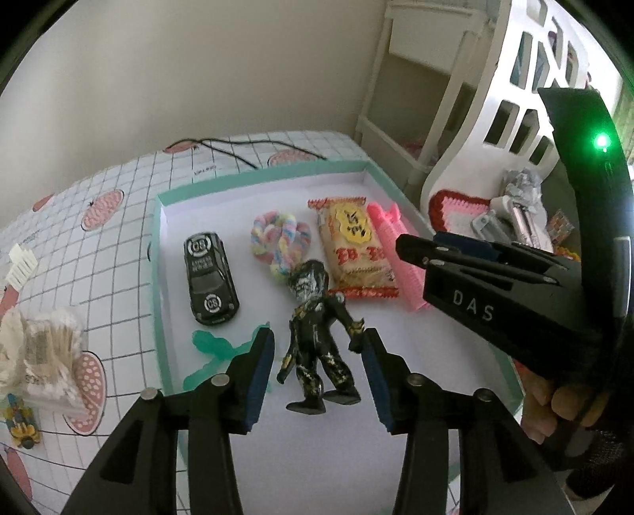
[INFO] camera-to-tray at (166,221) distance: 193 mm
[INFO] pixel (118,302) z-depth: 151 mm
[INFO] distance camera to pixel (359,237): 187 mm
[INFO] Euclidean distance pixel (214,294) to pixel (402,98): 535 mm
